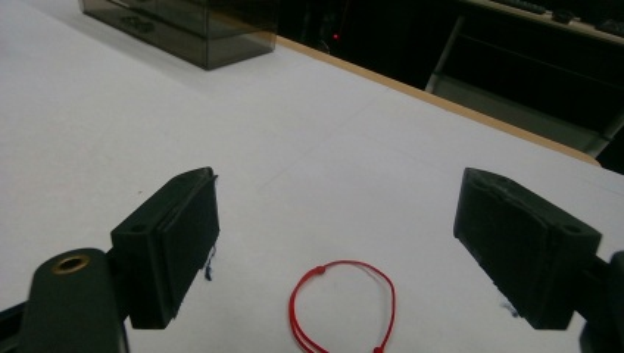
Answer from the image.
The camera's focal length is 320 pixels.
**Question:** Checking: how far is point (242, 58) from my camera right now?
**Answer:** It's roughly 40.2 cm from the lens.

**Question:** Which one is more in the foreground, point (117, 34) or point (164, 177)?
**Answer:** Going with point (164, 177).

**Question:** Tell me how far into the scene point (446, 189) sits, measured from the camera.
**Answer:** 26.9 cm.

